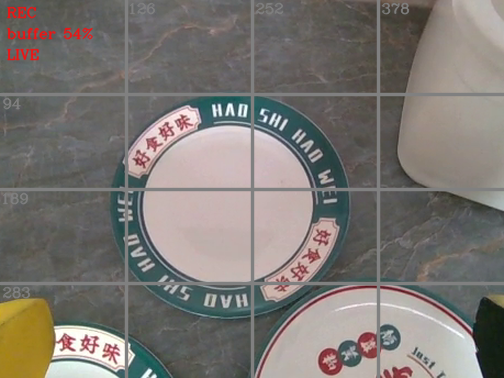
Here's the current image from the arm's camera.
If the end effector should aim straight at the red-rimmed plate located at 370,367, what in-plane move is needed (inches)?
2.9 in right and 7.1 in down
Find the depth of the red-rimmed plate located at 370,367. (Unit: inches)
11.4 in
